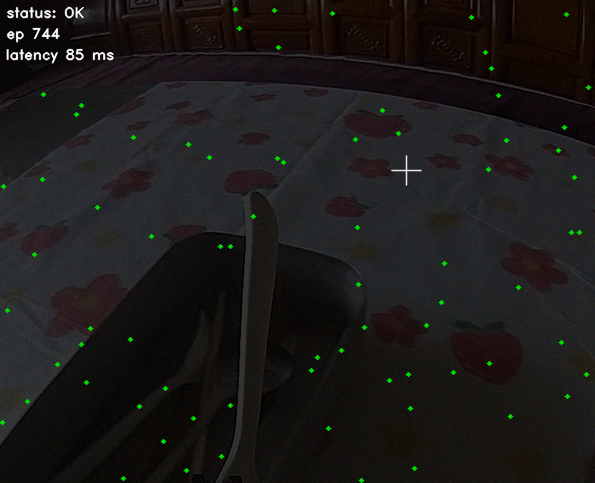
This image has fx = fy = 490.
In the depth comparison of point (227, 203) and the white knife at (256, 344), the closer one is the white knife at (256, 344).
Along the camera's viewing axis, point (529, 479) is 218 mm out.
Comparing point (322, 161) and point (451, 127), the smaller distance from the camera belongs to point (322, 161).
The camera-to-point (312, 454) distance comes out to 230 mm.
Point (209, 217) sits 421 mm from the camera.
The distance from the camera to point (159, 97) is 716 mm.
